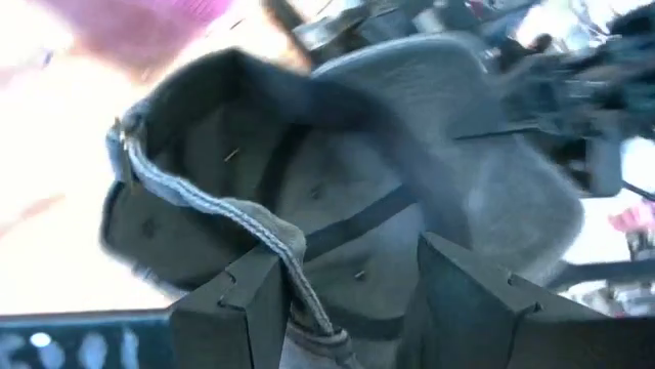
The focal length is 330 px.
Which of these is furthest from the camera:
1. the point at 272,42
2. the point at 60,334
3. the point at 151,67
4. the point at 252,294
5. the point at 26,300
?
the point at 272,42

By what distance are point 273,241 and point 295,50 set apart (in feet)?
1.919

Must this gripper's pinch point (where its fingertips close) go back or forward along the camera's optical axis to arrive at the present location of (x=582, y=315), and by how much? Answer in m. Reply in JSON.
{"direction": "back", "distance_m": 0.052}

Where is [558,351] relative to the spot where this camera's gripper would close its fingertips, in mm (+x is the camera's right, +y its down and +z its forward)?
(26, 6, -58)

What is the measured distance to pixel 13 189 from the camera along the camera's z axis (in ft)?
0.774

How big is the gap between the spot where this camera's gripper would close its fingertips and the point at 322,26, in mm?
593

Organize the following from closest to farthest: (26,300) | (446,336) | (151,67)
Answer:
(446,336) < (26,300) < (151,67)

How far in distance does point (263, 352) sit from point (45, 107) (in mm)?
317

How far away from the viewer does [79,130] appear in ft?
0.930

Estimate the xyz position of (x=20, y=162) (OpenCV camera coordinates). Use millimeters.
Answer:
(-232, -19, 245)

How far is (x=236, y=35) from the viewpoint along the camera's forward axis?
501 mm

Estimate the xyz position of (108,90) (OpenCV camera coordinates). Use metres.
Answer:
(-0.215, -0.094, 0.319)

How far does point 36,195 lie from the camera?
0.243 metres

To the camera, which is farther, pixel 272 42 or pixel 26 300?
pixel 272 42

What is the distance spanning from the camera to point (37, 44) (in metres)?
0.289

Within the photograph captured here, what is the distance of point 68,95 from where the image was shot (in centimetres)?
28.9

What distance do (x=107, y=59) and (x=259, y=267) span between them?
35.9cm

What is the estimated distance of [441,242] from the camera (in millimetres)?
96

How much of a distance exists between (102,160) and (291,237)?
0.268m

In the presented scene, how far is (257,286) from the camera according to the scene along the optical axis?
0.067 metres

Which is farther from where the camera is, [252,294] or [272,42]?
[272,42]

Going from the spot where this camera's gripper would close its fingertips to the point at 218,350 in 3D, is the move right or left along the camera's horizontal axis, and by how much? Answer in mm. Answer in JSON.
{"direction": "left", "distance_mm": 26}

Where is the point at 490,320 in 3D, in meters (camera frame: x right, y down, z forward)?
(0.033, 0.027, 0.068)

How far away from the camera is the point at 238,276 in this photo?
0.072 m

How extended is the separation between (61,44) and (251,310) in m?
0.372

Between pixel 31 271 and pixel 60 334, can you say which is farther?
pixel 31 271

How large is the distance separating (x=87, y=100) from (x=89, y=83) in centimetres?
2.1
